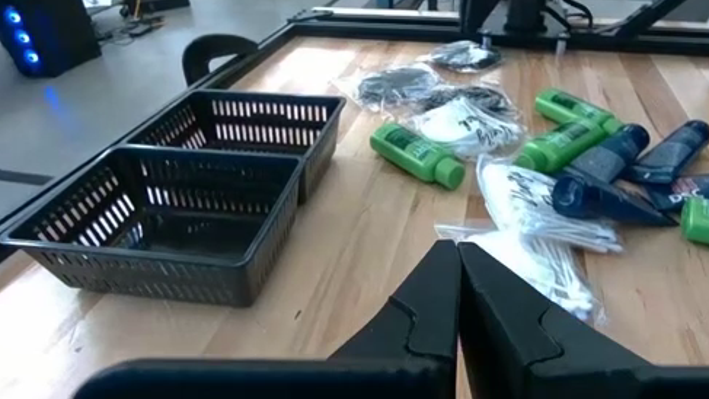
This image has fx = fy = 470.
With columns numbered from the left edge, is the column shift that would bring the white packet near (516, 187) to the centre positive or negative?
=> Negative.
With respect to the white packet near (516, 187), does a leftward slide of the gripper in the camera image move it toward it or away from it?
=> Away from it.
